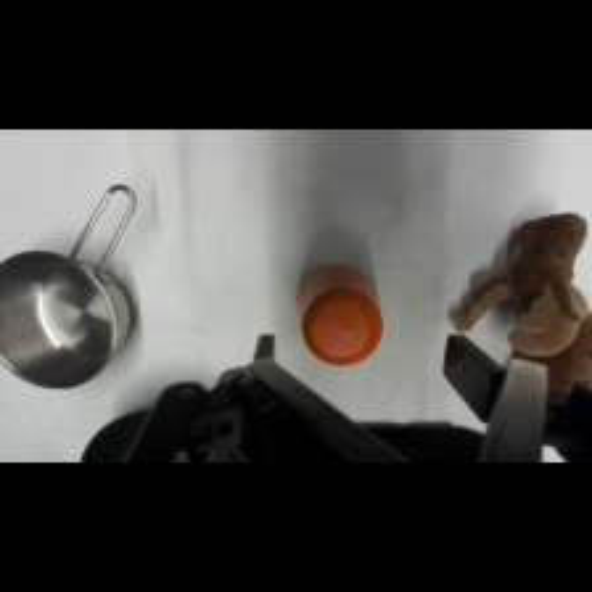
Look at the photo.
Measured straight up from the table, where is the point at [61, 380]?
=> 0.042 m.
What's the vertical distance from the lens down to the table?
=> 0.324 m.
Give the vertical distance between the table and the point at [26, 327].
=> 0.016 m.
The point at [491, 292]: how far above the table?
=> 0.026 m.
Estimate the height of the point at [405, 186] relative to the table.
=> 0.000 m.
